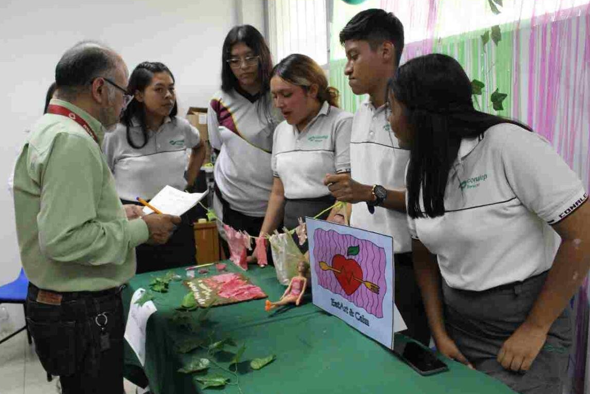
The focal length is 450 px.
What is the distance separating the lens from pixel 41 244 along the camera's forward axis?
1.16m

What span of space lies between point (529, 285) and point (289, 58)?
4.12 feet

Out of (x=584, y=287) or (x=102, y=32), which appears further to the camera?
(x=102, y=32)

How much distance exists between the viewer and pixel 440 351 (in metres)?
1.27

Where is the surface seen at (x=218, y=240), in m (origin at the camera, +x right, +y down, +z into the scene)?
(-0.65, 0.37, 3.87)

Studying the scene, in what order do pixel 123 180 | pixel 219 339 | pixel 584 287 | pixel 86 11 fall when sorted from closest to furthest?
pixel 219 339 → pixel 584 287 → pixel 123 180 → pixel 86 11

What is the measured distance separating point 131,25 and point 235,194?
235 cm

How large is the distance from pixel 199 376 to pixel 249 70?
4.96ft

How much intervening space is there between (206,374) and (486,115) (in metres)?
0.94

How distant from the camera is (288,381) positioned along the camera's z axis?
3.38 feet

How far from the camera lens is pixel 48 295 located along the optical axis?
126cm

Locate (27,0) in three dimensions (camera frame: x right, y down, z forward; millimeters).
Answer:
(-2048, -1499, 3456)

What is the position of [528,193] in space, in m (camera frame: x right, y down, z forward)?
(0.53, -0.01, 1.04)

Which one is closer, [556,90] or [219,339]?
[219,339]

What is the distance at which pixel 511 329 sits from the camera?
114 cm

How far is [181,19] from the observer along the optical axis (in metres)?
4.01

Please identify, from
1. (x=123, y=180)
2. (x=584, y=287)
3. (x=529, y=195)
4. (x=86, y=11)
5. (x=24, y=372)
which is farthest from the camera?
(x=86, y=11)

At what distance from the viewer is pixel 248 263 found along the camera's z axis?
1.97 m

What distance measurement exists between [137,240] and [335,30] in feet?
7.22

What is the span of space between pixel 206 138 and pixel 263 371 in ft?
10.2

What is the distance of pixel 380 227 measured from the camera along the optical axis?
156 centimetres

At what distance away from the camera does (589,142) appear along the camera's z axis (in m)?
1.61

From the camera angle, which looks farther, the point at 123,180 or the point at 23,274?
the point at 23,274
